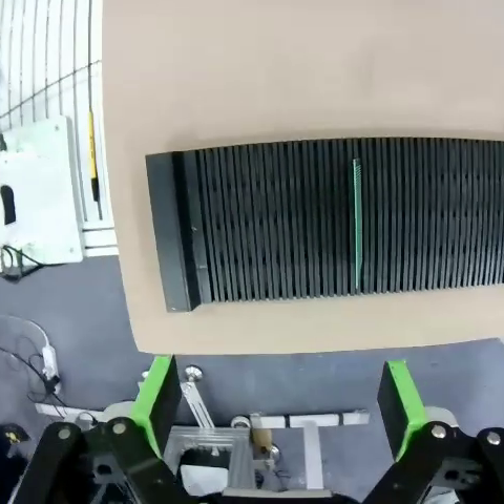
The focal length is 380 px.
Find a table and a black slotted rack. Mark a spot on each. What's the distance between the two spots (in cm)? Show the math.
Table: pixel (327, 63), depth ≈ 37.9 cm
Black slotted rack: pixel (253, 221), depth ≈ 41.0 cm
Gap in the image plane ≈ 19.5 cm
Depth gap = 41.0 - 37.9 = 3.1 cm
Straight-line distance = √(gap in the image plane² + depth gap²) = √(19.5² + 3.1²) = 19.7 cm
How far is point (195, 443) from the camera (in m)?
1.475
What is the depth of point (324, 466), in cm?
167.5
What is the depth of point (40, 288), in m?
1.443
